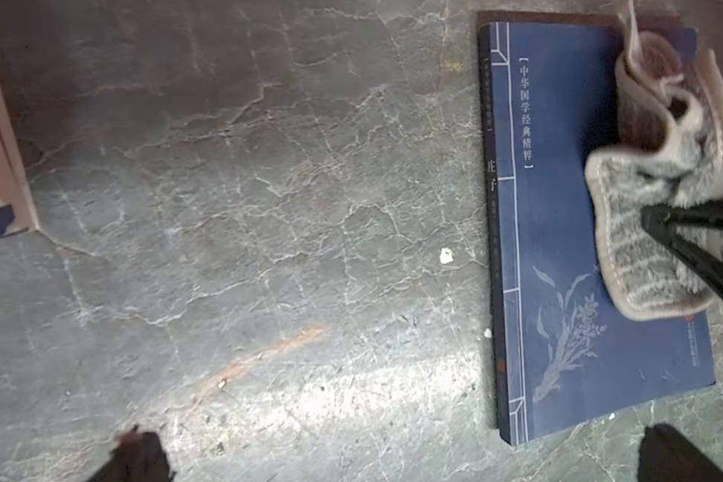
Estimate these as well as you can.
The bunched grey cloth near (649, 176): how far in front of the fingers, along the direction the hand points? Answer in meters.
~0.149 meters
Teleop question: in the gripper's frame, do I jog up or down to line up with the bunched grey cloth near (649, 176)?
down
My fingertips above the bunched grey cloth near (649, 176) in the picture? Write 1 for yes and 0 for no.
0
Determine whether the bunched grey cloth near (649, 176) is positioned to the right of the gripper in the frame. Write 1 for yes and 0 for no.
1
